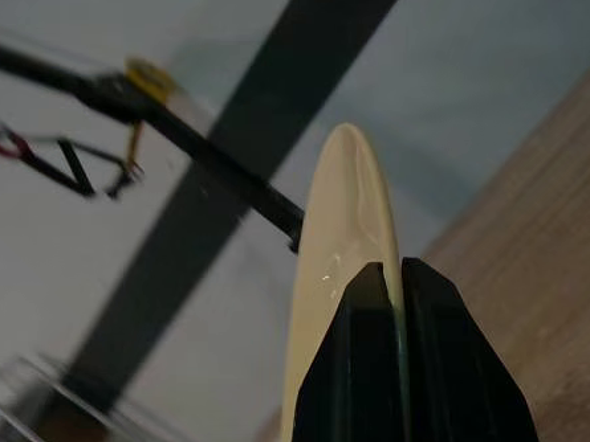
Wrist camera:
**Question:** From where the camera is, is point (467, 315) the more distant one compared to point (577, 135)?
**Answer:** Nope

**Question:** Is a plate in the frame?
**Answer:** Yep

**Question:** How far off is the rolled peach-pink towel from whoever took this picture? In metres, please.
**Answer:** Rolled peach-pink towel not found

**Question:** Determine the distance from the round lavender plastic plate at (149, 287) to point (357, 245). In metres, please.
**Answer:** No round lavender plastic plate in view

**Question:** Depth of point (390, 233) from the viewer? In metres, please.
**Answer:** 0.099

